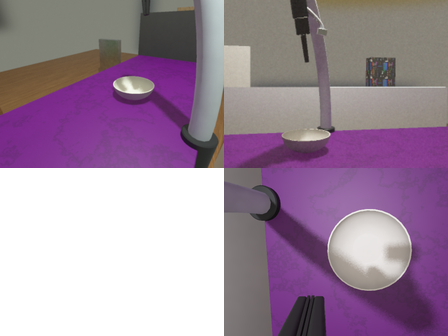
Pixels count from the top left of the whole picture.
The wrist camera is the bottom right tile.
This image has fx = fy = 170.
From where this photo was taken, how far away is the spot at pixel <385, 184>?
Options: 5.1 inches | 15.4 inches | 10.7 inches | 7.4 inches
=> 15.4 inches
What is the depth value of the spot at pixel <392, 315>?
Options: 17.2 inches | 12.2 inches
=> 17.2 inches
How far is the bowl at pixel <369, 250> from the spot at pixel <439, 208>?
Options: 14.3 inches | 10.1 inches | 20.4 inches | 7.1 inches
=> 7.1 inches
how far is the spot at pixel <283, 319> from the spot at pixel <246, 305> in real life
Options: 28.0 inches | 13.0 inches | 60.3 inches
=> 13.0 inches
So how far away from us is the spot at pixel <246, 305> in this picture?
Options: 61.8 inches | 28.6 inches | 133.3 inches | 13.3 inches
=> 28.6 inches
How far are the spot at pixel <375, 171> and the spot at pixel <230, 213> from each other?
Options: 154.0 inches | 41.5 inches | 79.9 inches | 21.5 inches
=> 21.5 inches
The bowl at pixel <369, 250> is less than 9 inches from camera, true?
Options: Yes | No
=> No
